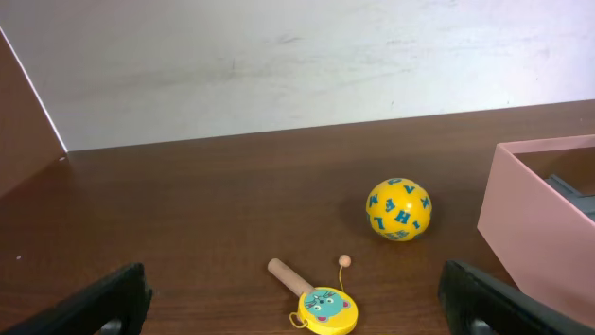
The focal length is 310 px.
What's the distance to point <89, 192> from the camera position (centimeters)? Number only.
51.9
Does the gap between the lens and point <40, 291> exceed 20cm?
yes
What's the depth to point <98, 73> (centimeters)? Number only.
60.6
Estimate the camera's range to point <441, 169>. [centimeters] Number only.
44.9
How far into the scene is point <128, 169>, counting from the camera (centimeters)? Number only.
57.4
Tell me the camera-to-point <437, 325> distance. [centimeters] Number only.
25.2
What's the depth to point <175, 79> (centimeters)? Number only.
60.6
